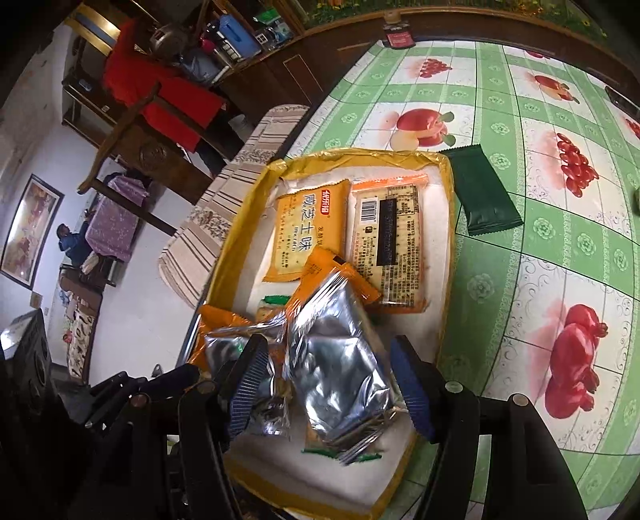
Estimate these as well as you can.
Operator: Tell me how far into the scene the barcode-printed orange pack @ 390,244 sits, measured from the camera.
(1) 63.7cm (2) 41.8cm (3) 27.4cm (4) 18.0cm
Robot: (4)
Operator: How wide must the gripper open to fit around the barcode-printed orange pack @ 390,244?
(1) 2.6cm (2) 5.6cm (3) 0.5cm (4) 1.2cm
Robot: (2)
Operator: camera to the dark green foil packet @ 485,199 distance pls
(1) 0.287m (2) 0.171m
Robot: (2)
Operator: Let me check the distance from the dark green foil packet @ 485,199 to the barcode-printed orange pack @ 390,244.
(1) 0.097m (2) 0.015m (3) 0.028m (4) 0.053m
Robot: (1)
